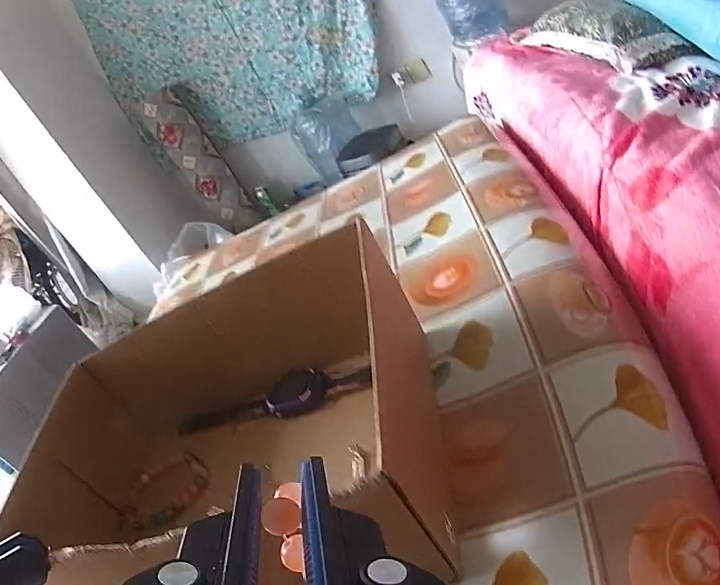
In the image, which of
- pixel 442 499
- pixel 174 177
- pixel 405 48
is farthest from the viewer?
pixel 174 177

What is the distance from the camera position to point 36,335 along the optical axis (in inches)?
56.18

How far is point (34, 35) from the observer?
1.595m

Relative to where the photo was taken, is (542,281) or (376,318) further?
(542,281)

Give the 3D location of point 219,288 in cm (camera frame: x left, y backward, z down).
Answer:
(10.8, -37.6, -0.4)

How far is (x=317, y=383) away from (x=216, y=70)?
2.009m

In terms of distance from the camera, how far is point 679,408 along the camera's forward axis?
25.3 centimetres

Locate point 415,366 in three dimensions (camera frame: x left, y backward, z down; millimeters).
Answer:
(-34, -300, 44)

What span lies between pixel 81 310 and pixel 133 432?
1765mm

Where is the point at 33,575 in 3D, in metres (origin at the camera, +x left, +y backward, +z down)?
(0.124, -0.139, 0.108)

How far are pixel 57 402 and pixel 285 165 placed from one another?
1.991 meters

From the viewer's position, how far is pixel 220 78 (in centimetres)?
201.1

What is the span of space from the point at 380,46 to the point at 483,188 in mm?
1717

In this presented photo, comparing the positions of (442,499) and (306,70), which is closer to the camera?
(442,499)

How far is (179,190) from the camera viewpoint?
223.0 cm

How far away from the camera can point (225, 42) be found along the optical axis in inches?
75.58

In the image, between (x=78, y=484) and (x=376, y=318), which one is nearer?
(x=376, y=318)

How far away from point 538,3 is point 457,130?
163.5 cm

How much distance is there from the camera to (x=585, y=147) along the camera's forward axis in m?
0.446

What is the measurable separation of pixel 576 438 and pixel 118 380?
1.266ft

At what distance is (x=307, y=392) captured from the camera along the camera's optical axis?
37.9 cm

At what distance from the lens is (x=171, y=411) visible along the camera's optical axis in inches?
17.31

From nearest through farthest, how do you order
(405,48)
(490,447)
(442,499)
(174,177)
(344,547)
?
(344,547) → (442,499) → (490,447) → (405,48) → (174,177)
